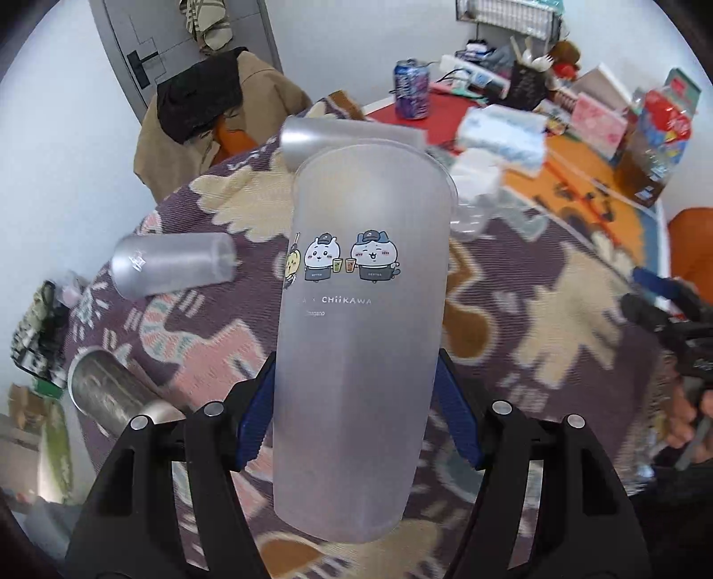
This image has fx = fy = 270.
the depth at point (295, 310)? Measure in m.
0.097 m

What depth would a depth sensor at the camera report for point (585, 301)? Measure in m.
0.231 m

Given point (122, 275) and point (335, 484), return the one farther from the camera.
Point (122, 275)

Say the depth of point (321, 465). Measure in m.
0.080 m

Depth estimate for point (312, 75), please. Measure in m.
1.173 m

Let me know whether point (338, 462) is farther from the camera than 0.1 m. Yes or no?
No

Estimate the real-world distance between point (312, 75) and point (295, 310). Measure in m.
1.600 m

